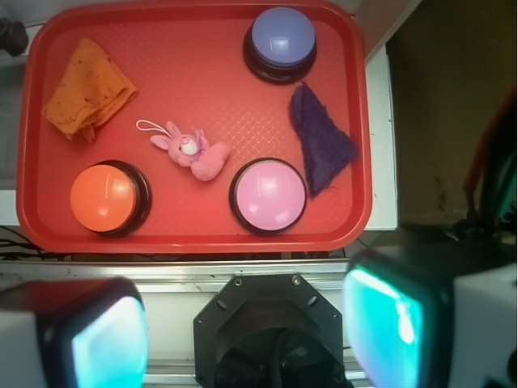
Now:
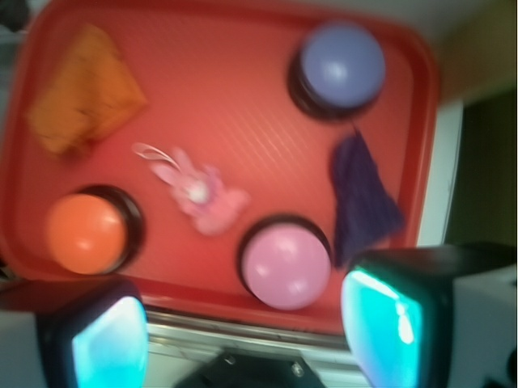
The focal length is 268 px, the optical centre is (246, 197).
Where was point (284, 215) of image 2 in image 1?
[261, 159]
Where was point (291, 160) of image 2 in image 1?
[259, 116]
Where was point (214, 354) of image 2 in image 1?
[224, 283]
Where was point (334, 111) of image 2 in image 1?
[284, 72]
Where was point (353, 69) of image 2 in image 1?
[291, 37]
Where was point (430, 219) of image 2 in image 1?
[378, 144]
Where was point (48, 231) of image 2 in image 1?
[71, 199]
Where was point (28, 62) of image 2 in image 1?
[32, 74]
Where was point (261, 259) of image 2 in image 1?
[249, 193]
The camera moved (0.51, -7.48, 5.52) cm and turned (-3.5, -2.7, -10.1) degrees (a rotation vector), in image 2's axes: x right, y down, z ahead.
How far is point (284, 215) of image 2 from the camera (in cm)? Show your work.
Match in image 1: (261, 159)
Lens distortion: small
Without the rotation = (261, 159) rotated by (3.5, 2.7, 10.1) degrees = (282, 146)
Disparity in y = 146 − 215 = -69 px
Pixels from centre = 146 − 197 = -51 px
Depth = (focal length × move down − pixels from centre × move ahead) ÷ disparity = (268 × (-7.48) − (-51) × 5.52) ÷ (-69) = (-2004.64 − (-281.52)) ÷ (-69) = -1723.12 ÷ (-69) = 25.0 cm
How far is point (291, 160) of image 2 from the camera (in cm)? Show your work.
Match in image 1: (259, 116)
Lens distortion: small
Without the rotation = (259, 116) rotated by (3.5, 2.7, 10.1) degrees = (288, 102)
Disparity in y = 102 − 160 = -58 px
Pixels from centre = 102 − 197 = -95 px
Depth = (focal length × move down − pixels from centre × move ahead) ÷ disparity = (268 × (-7.48) − (-95) × 5.52) ÷ (-58) = (-2004.64 − (-524.4)) ÷ (-58) = -1480.24 ÷ (-58) = 25.5 cm
